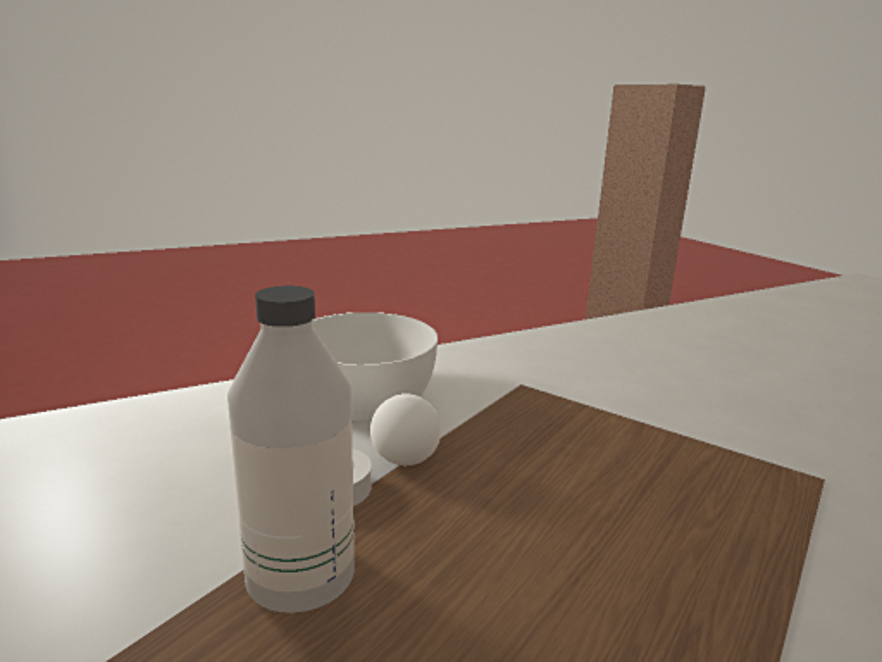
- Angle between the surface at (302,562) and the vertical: 0°
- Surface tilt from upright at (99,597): 90°
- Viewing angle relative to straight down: 70°
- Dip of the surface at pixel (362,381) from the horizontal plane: 85°
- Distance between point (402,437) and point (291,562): 14.6 centimeters
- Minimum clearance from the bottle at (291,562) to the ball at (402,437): 8.1 centimeters
